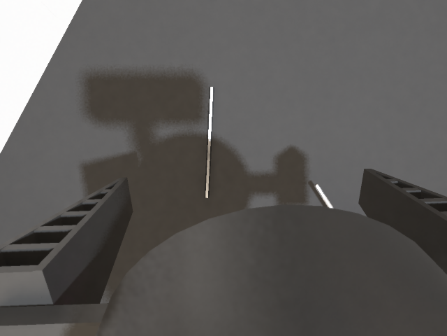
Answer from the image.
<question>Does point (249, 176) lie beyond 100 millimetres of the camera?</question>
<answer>yes</answer>
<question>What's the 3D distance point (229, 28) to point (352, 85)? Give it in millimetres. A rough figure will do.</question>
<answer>89 millimetres</answer>
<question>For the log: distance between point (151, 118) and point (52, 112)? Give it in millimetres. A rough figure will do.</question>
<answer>67 millimetres</answer>
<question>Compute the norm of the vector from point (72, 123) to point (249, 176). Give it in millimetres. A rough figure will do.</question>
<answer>126 millimetres</answer>
